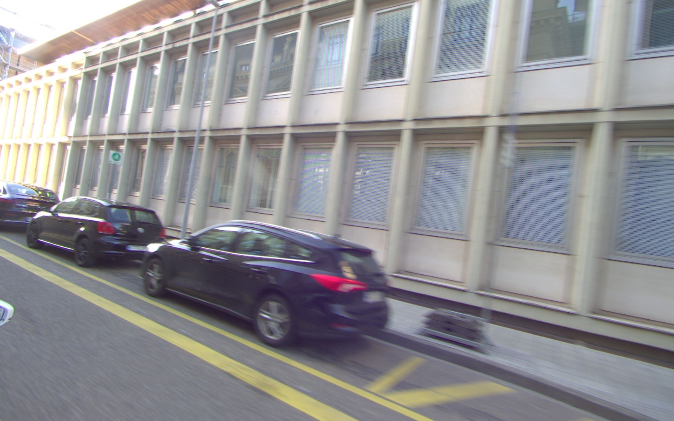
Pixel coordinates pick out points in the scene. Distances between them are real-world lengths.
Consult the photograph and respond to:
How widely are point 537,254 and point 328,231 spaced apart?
499cm

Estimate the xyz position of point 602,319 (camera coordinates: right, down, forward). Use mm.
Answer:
(4693, 1705, 6167)

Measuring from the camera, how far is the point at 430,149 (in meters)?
8.58

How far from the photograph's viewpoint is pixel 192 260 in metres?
5.23

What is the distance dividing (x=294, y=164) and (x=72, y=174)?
51.4 feet

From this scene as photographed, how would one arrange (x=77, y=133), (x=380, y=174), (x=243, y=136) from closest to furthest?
(x=380, y=174) < (x=243, y=136) < (x=77, y=133)

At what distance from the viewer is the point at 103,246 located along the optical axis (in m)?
7.14

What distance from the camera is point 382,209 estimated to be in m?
9.09

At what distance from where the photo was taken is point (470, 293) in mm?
7375

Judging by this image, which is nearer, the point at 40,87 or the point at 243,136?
the point at 243,136

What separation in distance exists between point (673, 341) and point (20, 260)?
12.0 metres

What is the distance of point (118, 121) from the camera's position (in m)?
17.1

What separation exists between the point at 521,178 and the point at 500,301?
8.37 feet

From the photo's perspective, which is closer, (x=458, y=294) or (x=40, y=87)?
(x=458, y=294)

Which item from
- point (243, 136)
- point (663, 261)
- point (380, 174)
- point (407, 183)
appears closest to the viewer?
point (663, 261)

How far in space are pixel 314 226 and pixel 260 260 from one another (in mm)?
5373

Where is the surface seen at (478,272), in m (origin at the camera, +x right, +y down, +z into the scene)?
(2.98, 1.07, 7.37)

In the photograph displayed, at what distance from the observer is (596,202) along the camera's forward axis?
21.0ft

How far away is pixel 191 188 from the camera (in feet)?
41.5

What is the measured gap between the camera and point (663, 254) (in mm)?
6129

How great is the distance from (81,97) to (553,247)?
76.2 ft

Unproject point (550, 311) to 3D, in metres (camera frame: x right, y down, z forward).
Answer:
(4.05, 1.69, 6.61)

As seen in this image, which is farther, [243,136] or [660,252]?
[243,136]
